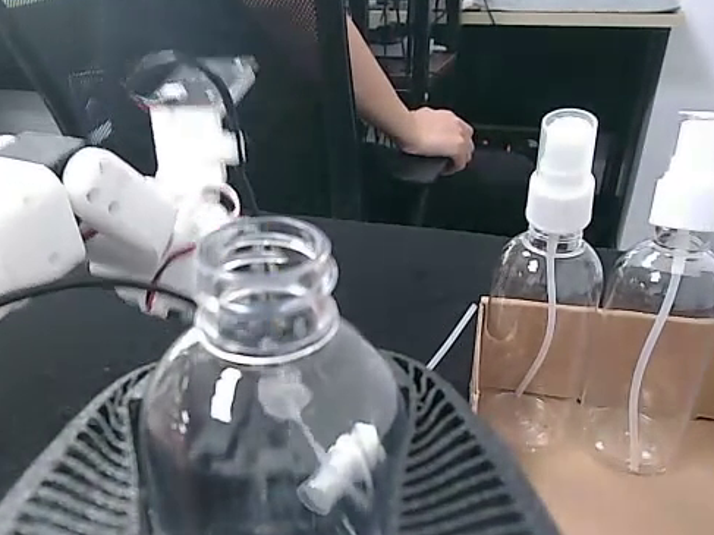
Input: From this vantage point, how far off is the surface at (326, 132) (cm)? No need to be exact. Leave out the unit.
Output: 79
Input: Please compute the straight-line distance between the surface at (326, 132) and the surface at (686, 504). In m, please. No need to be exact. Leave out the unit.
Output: 0.58
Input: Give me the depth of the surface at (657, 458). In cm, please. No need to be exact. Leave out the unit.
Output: 31
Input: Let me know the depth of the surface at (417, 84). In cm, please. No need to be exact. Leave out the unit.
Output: 155
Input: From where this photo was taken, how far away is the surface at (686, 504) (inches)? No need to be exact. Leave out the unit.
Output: 12
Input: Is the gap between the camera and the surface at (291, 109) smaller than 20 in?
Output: No.
